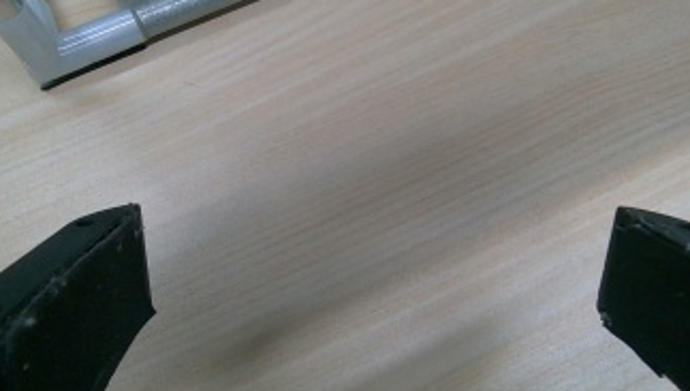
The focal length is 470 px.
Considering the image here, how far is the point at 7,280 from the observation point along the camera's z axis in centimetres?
6.2

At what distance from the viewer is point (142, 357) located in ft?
0.389

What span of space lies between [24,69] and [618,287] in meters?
0.176

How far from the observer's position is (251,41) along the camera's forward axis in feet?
0.499

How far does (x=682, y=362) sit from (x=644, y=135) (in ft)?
0.298

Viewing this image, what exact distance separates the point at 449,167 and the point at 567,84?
49mm

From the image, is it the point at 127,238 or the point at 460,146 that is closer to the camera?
the point at 127,238

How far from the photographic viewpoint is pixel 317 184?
0.446ft

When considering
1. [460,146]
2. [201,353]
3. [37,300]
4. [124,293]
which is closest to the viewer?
[37,300]

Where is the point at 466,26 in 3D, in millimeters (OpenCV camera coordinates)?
(41, -57, 156)

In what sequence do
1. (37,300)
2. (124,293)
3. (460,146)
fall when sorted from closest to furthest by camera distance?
1. (37,300)
2. (124,293)
3. (460,146)

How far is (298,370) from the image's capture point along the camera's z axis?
0.119 metres

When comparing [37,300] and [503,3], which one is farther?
[503,3]

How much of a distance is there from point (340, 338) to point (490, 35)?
0.109 meters

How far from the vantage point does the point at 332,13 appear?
156 mm

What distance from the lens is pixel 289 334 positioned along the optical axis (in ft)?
0.400

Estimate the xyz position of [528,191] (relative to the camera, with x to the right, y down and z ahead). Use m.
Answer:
(0.054, -0.001, 0.137)

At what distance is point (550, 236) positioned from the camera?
13.3cm

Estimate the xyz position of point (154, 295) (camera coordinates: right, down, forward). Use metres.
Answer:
(-0.052, 0.027, 0.124)

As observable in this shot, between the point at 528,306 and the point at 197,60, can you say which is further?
the point at 197,60

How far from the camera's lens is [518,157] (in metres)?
0.141

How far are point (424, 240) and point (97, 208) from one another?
0.309ft
